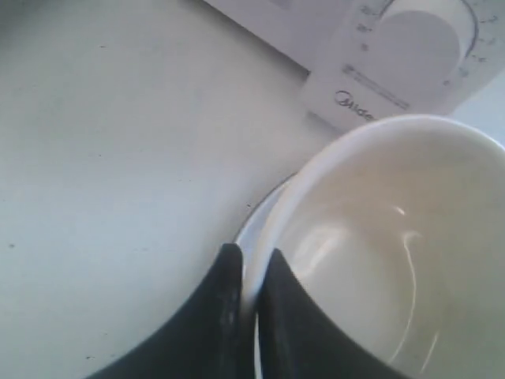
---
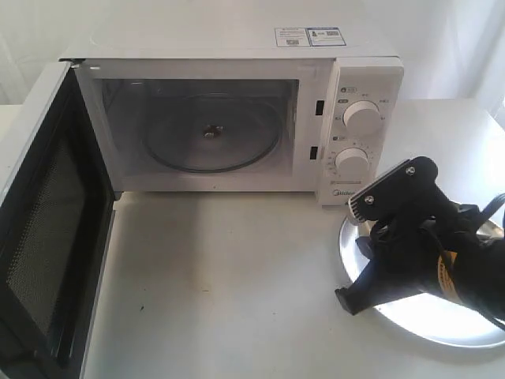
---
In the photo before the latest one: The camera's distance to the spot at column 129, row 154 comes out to 10.7 inches.
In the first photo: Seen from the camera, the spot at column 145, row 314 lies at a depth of 9.0 inches.
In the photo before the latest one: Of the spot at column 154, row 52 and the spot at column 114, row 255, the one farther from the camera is the spot at column 154, row 52.
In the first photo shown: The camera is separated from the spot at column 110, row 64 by 11.9 inches.
